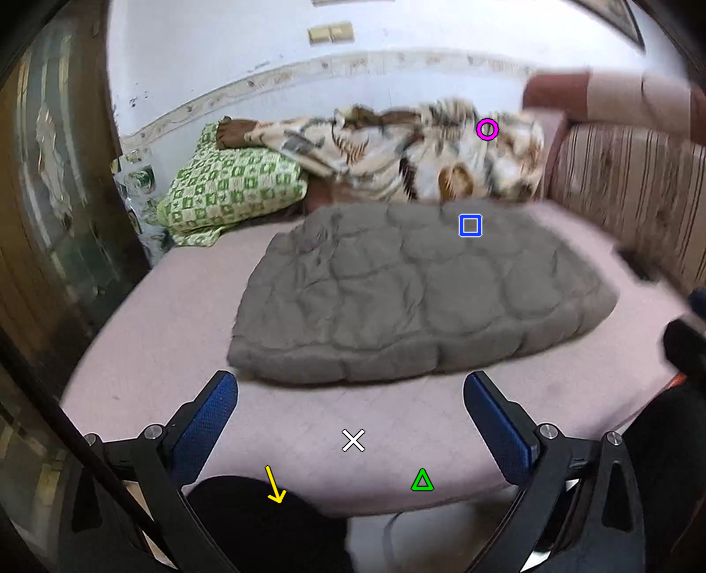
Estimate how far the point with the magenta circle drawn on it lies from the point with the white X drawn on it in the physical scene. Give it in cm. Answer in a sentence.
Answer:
The distance separating the point with the white X drawn on it and the point with the magenta circle drawn on it is roughly 101.9cm.
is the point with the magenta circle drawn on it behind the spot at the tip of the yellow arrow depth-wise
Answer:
yes
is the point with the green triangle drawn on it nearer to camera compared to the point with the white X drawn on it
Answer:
yes
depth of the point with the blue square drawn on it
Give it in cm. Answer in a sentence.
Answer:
The point with the blue square drawn on it sits 38.2cm from the camera.
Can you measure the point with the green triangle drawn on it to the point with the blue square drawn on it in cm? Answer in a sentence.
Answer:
Measured in 3D, the distance from the point with the green triangle drawn on it to the point with the blue square drawn on it is 35.1cm.
